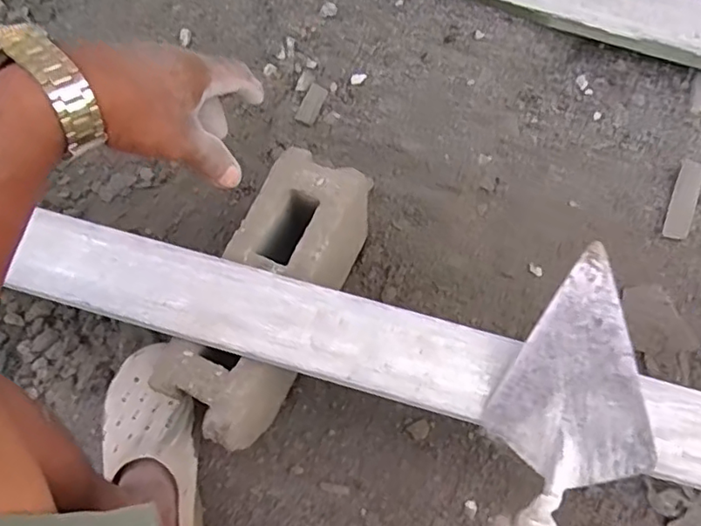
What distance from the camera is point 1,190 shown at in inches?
11.34

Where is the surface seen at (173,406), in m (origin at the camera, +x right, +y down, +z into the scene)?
(-0.203, 0.165, 0.700)

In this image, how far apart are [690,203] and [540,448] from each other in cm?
46.2

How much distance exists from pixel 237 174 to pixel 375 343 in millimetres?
212

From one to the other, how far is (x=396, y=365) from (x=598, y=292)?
0.588 feet

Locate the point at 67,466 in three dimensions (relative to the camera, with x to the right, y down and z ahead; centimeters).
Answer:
(-21.4, 15.4, 46.3)

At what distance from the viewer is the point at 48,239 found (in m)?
0.560

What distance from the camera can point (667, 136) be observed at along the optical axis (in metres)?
0.819

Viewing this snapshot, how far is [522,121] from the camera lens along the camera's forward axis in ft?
2.802

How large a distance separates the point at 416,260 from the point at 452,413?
12.22 inches

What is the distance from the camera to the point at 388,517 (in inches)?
27.54

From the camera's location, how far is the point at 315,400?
28.98 inches

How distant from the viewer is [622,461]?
1.526 ft

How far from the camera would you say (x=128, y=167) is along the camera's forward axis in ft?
2.800

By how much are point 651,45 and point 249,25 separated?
0.566 metres

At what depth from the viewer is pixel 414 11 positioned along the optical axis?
862mm

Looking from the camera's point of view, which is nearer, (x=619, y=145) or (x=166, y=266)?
(x=166, y=266)

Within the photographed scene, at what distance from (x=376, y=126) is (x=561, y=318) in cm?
44.4

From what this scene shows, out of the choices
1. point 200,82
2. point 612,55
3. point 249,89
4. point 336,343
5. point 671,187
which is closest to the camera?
point 200,82

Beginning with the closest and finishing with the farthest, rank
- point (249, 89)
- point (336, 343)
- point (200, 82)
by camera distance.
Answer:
point (200, 82) < point (249, 89) < point (336, 343)

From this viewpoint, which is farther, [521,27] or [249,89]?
[521,27]

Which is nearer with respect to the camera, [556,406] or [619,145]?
[556,406]

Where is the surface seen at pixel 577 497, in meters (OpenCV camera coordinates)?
(0.261, 0.270, 0.703)
